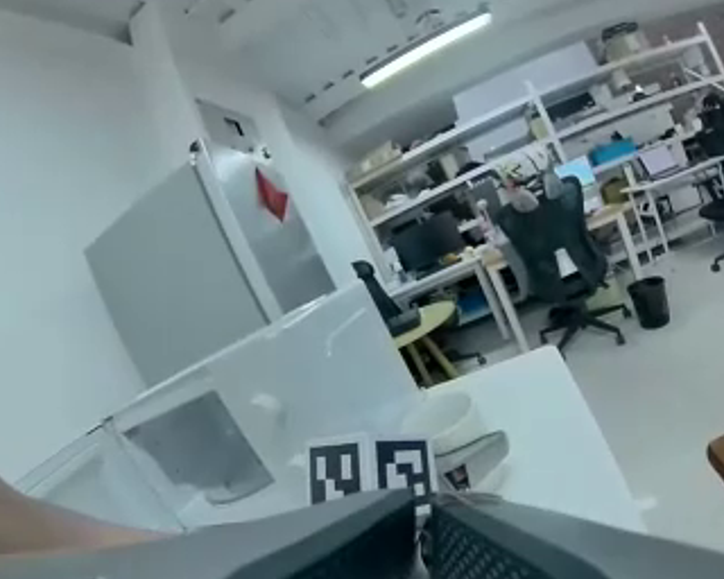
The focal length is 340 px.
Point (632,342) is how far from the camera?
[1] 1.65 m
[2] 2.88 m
1
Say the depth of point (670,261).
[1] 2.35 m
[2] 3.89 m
1
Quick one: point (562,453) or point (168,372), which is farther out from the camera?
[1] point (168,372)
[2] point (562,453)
1
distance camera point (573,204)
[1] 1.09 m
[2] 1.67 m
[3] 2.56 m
2
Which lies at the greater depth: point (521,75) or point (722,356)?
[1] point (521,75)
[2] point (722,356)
1
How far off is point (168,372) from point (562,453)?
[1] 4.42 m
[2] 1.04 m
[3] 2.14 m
2
